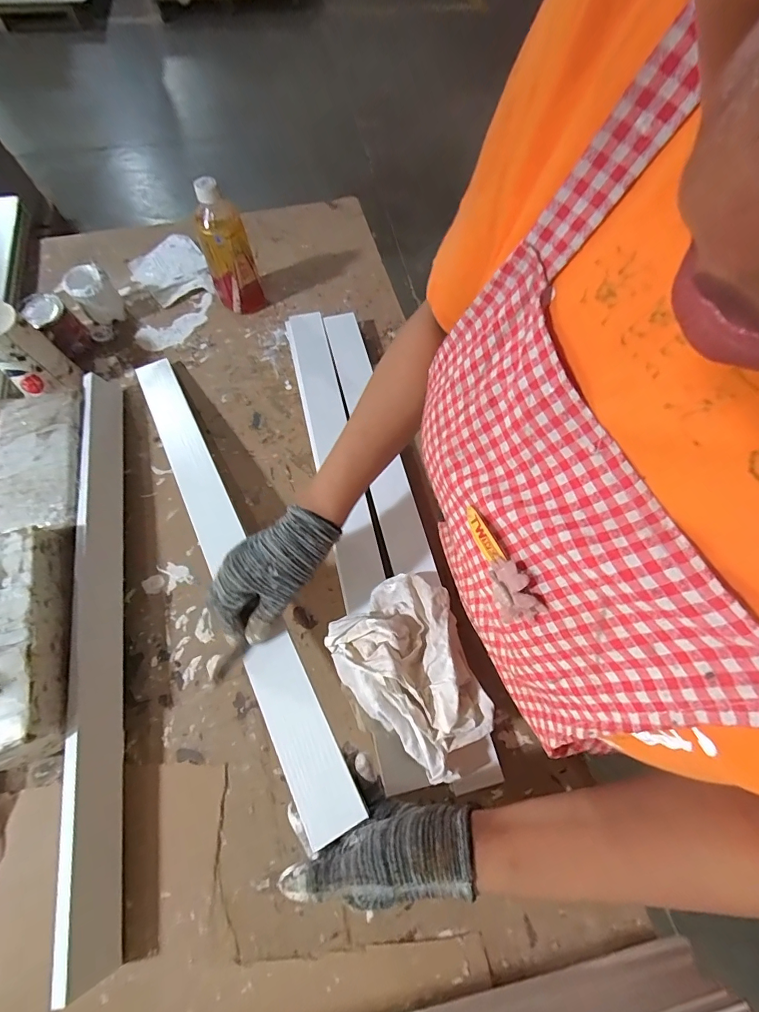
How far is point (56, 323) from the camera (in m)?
0.604
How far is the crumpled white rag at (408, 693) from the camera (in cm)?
40.1
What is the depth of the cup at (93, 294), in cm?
65.9
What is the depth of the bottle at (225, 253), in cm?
63.1
